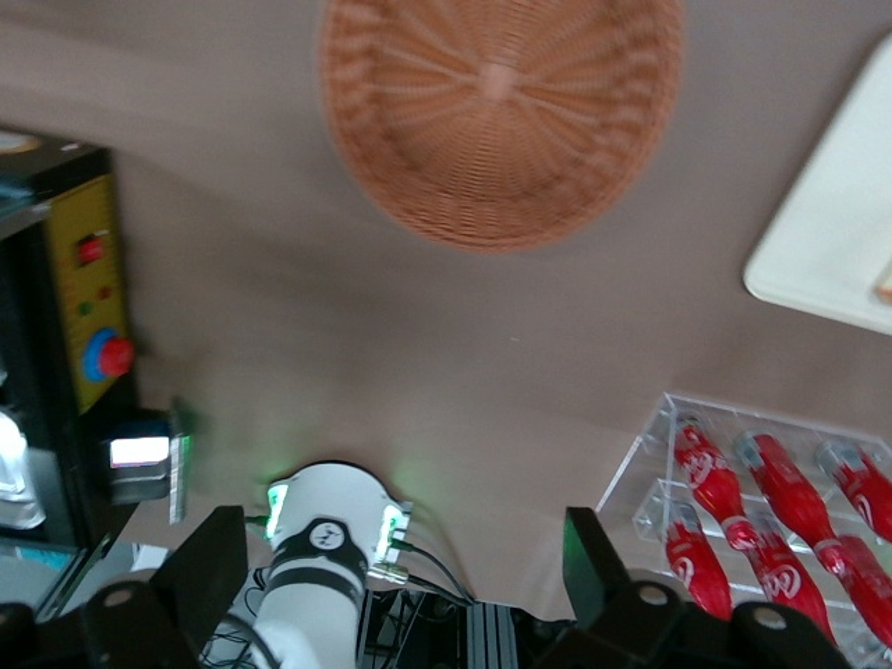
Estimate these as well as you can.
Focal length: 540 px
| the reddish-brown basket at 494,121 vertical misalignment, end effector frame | Up 20 cm. |
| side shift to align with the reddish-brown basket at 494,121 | Right 6 cm. |
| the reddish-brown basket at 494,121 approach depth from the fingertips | 38 cm. |
